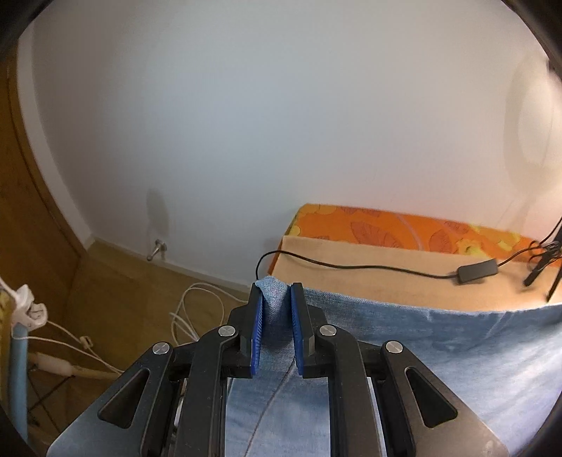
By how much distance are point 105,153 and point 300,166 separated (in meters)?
0.551

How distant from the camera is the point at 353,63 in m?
0.193

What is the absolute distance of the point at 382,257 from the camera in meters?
0.240

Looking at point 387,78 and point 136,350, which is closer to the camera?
point 387,78

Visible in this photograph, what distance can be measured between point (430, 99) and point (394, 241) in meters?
0.202

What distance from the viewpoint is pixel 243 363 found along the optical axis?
0.201 ft

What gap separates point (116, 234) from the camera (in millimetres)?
741

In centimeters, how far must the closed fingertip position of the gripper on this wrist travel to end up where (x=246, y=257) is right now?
40.3

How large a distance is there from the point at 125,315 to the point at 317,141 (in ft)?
2.604

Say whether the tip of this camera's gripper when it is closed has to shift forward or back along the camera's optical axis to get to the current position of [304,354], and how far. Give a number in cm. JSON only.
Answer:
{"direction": "back", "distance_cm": 6.6}

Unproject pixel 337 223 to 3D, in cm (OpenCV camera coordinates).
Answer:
(8.7, -1.5, 30.6)

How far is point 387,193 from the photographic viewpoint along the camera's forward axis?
300mm

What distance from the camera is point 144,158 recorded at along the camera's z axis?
1.332ft

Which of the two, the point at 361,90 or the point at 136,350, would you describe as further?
the point at 136,350

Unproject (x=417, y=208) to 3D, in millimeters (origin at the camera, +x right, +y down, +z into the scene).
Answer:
(227, -40, 294)

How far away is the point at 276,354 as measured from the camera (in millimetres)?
118

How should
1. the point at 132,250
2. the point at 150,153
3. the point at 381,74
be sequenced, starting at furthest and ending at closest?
the point at 132,250
the point at 150,153
the point at 381,74

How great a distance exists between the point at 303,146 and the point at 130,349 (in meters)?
0.732

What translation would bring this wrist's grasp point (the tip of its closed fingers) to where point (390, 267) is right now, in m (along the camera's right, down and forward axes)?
(0.132, 0.005, 0.095)

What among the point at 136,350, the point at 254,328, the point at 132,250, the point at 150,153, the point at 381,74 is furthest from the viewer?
the point at 132,250

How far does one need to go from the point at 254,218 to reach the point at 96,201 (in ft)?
2.351

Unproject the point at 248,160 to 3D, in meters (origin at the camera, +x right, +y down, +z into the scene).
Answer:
(-0.048, -0.120, 0.342)

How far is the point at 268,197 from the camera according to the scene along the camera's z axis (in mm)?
381

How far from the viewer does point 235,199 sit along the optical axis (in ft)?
1.341

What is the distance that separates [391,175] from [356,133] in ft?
0.272

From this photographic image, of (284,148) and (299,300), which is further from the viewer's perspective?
(284,148)

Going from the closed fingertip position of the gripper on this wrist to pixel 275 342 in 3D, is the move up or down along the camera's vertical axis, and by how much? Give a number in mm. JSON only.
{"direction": "down", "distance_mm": 31}
